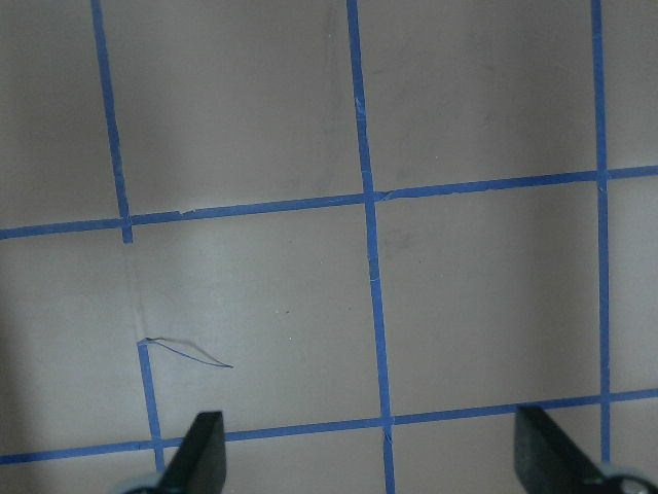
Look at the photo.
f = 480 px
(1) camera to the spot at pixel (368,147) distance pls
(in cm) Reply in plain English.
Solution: It's 47.7 centimeters away.
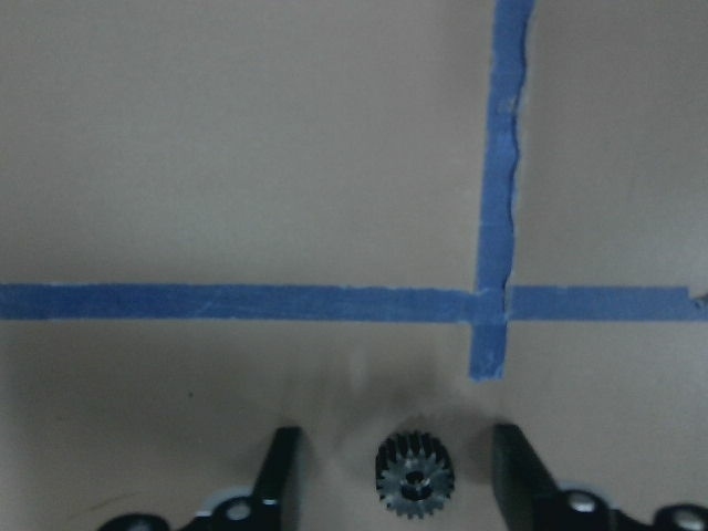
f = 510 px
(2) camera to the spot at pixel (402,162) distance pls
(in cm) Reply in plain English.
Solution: It's 13.4 centimeters away.
